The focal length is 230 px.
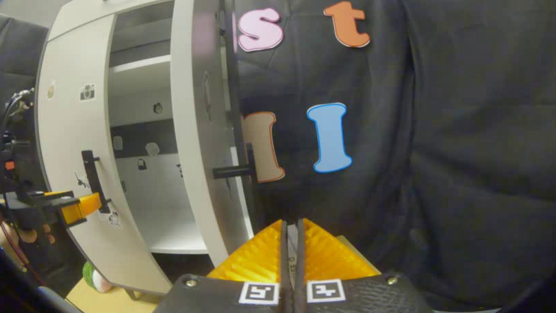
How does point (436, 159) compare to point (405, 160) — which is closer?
point (436, 159)

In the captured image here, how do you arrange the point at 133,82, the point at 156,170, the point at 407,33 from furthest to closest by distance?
the point at 407,33, the point at 156,170, the point at 133,82

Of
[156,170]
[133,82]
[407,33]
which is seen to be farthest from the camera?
[407,33]

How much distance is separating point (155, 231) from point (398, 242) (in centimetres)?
119.9

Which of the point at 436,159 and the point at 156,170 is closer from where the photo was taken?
the point at 156,170

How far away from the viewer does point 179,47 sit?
0.390ft

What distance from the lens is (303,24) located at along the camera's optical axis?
2.578 ft

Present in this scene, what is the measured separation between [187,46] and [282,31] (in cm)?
85.0

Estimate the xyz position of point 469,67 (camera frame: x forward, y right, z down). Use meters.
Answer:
(0.536, 0.741, -0.361)

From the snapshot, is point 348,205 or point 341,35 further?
point 348,205

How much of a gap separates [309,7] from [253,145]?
75.3 centimetres

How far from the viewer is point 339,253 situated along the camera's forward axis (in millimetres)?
100

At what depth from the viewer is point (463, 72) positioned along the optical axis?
0.568m

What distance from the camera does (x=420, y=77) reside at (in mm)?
788

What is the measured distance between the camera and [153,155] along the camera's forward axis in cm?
63.1

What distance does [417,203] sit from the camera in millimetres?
953

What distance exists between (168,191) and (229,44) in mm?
560

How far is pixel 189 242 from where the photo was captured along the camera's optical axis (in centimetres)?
52.5

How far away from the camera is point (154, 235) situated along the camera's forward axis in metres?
0.527

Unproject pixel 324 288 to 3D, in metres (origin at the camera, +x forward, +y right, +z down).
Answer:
(0.068, 0.016, 0.058)

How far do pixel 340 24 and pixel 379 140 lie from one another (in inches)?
24.28

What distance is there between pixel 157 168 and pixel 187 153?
612 millimetres

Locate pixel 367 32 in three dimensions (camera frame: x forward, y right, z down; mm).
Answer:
(790, 407, -631)
